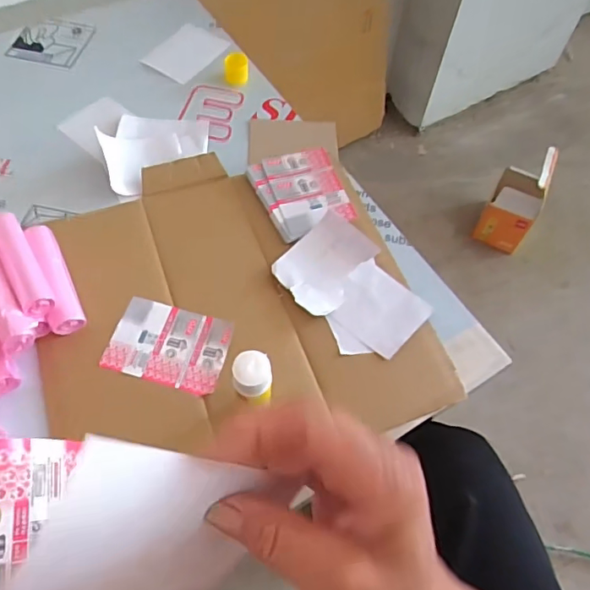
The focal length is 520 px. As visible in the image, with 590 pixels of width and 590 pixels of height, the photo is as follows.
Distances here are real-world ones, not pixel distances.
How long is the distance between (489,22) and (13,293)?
1139 millimetres

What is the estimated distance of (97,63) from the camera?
0.690m

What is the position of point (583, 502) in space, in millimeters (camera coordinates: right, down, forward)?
(467, 336, 848)

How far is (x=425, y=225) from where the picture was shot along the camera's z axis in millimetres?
1138

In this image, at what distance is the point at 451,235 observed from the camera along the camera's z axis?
3.771ft

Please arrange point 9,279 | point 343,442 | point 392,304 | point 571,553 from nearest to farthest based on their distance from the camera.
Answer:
point 343,442 → point 9,279 → point 392,304 → point 571,553

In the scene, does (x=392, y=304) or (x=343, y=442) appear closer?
(x=343, y=442)

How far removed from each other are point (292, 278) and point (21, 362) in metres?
0.264

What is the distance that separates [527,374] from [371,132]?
0.673 meters

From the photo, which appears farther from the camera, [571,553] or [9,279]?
[571,553]

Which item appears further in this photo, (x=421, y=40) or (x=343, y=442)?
(x=421, y=40)

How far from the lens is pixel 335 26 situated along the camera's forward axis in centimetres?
106.1

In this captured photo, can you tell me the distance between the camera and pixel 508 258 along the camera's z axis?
112.3 centimetres

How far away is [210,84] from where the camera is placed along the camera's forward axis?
0.689m

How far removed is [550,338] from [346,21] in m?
0.753

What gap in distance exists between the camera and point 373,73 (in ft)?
3.800

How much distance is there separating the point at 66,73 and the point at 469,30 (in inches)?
34.33

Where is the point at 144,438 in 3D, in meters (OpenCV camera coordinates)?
(-0.131, 0.125, 0.459)

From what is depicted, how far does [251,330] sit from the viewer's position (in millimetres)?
509

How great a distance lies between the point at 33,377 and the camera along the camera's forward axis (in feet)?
1.568

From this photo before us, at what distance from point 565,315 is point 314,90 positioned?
70.2cm

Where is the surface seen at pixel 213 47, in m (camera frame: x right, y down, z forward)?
(-0.113, -0.341, 0.724)

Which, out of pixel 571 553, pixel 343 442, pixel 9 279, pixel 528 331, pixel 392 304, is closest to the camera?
pixel 343 442
